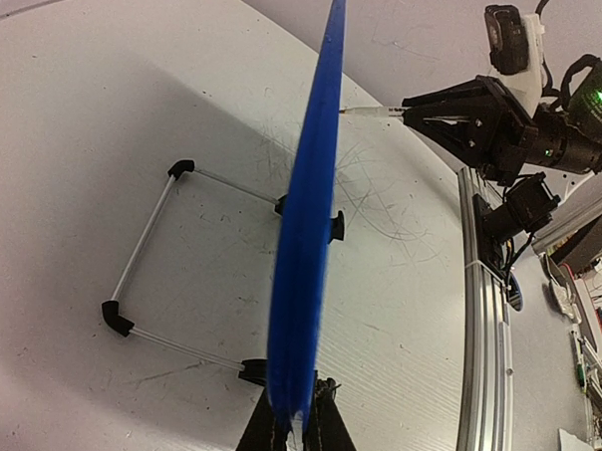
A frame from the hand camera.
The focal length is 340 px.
nearer to lens (the surface at (541, 148) / the surface at (124, 363)) = the surface at (124, 363)
point-to-point distance the surface at (541, 148)–the surface at (124, 363) = 36.7 centimeters
camera-nearest of the surface at (266, 15) and the surface at (92, 159) = the surface at (92, 159)
camera distance the surface at (178, 63) minus the surface at (214, 352) = 14.8 centimeters
the surface at (42, 43) camera distance = 26.4 centimeters
measured distance the surface at (266, 15) to the surface at (42, 43) = 49.5 centimeters
